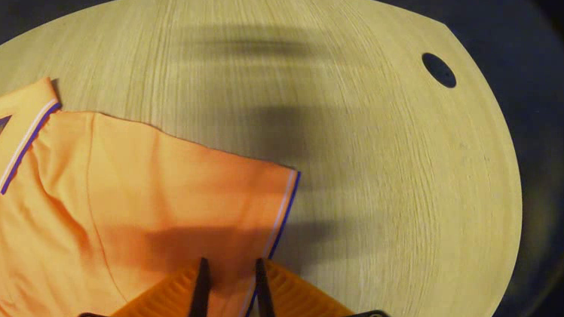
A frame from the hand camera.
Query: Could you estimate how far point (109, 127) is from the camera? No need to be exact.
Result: 13 cm
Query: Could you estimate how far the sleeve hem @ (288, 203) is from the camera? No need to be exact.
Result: 14 cm
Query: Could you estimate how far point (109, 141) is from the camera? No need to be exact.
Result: 13 cm
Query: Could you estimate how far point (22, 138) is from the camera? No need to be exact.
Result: 11 cm
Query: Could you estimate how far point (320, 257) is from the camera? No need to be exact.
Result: 14 cm
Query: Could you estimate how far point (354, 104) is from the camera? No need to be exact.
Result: 18 cm
